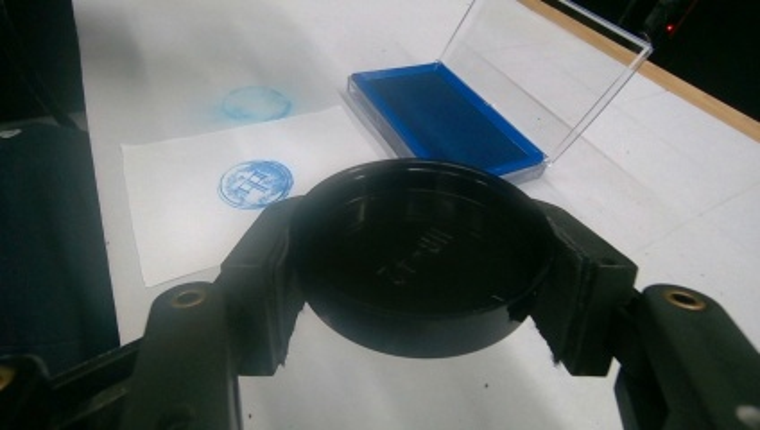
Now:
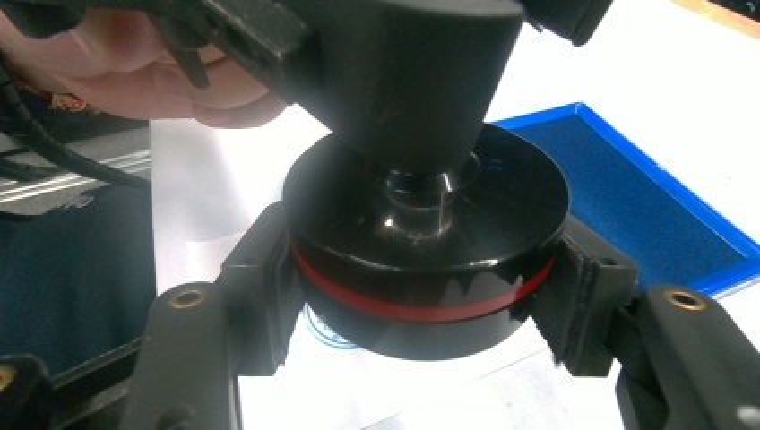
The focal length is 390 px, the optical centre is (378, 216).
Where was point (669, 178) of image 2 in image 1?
[490, 110]
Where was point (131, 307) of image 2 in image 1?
[66, 210]
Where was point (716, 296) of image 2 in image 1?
[506, 176]
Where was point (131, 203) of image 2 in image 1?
[61, 135]
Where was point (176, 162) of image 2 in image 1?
[108, 92]
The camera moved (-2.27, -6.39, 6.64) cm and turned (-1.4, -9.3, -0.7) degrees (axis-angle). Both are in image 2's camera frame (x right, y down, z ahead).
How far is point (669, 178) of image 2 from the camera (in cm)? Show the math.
Match in image 1: (490, 110)
Lens distortion: small
Corrected for the turn = (490, 110) rotated by (1.4, 9.3, 0.7) degrees = (565, 94)
Parallax in x = 565 - 669 = -104 px
Pixels from centre = 565 - 378 = 187 px
Depth = (focal length * move right - pixels from centre * move ahead) / parallax = (390 * (-2.27) - 187 * 6.64) / (-104) = (-885.3 - 1241.68) / (-104) = -2126.98 / (-104) = 20.5 cm
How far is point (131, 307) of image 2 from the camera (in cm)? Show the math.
Match in image 1: (66, 210)
Lens distortion: small
Corrected for the turn = (66, 210) rotated by (1.4, 9.3, 0.7) degrees = (159, 199)
Parallax in y = 199 - 307 = -108 px
Pixels from centre = 199 - 216 = -17 px
Depth = (focal length * move down - pixels from centre * move ahead) / parallax = (390 * (-6.39) - (-17) * 6.64) / (-108) = (-2492.1 - (-112.88)) / (-108) = -2379.22 / (-108) = 22.0 cm
